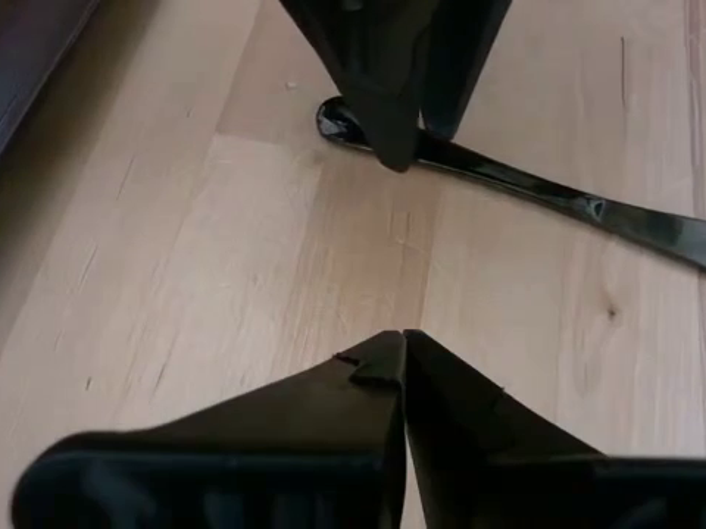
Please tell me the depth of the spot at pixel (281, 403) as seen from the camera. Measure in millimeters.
That's 61mm.

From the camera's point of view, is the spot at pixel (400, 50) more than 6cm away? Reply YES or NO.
YES.

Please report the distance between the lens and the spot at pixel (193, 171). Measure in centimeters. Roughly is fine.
Its depth is about 19cm.

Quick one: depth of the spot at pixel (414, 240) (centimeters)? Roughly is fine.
Roughly 18cm.

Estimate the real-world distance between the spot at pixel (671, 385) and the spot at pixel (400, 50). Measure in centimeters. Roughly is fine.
It's about 14cm.

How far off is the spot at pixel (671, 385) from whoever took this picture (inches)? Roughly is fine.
The camera is 6in from the spot at pixel (671, 385).

